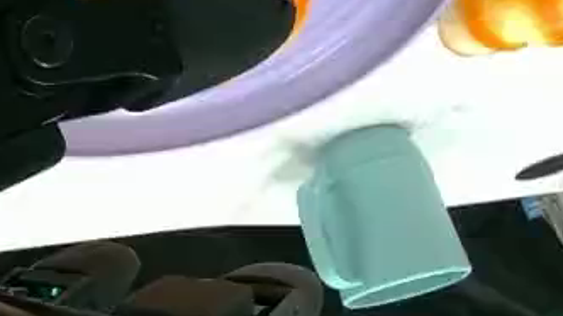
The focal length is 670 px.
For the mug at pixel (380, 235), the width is 8.4 cm.
